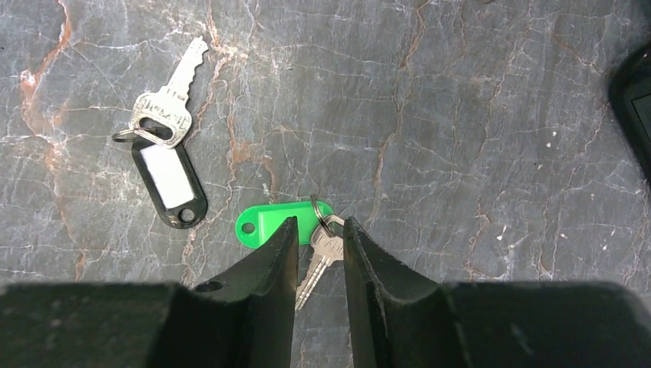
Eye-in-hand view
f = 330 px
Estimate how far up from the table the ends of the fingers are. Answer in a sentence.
The tips are 1.9cm up.

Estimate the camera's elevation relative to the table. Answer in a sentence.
It's 16.4cm up.

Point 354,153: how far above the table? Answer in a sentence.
It's 0.0cm up.

